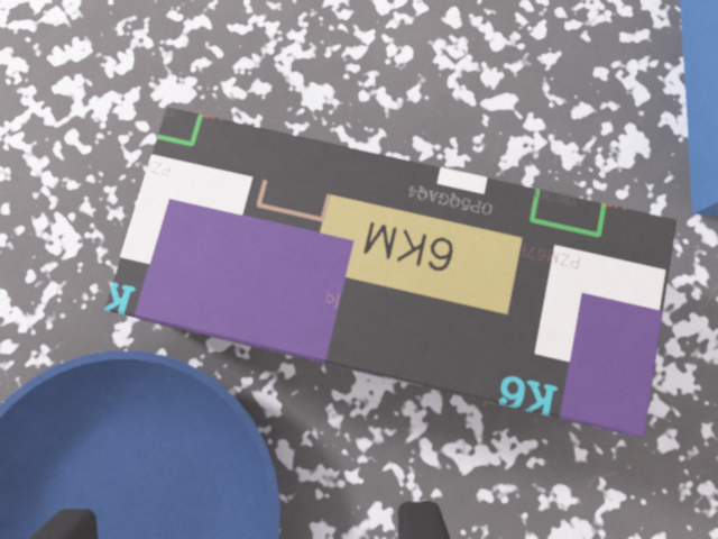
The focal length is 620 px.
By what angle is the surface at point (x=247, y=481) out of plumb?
47 deg
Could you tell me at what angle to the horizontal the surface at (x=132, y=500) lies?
0 deg
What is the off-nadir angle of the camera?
10 deg
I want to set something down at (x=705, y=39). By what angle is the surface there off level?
90 deg
